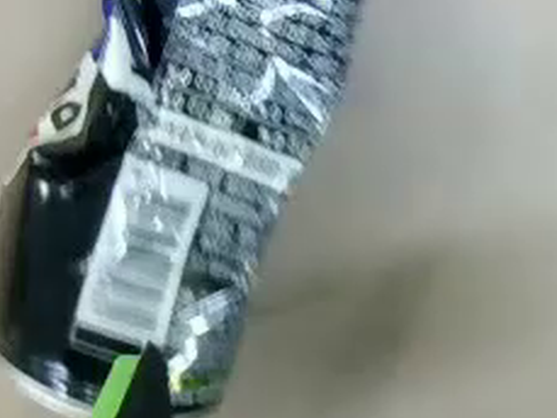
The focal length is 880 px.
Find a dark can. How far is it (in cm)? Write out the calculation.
Pixel: (161, 164)
Edge pixels: (66, 85), (304, 162)
Apparent size = sqrt((304 - 66)^2 + (162 - 85)^2) = 250 px
Actual size ≈ 4.6 cm
Distance = focal length * actual size / apparent size = 880 * 4.6 / 250 = 16.2 cm
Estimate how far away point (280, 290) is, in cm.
20.5
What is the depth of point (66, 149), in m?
0.150
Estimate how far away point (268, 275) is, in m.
0.204
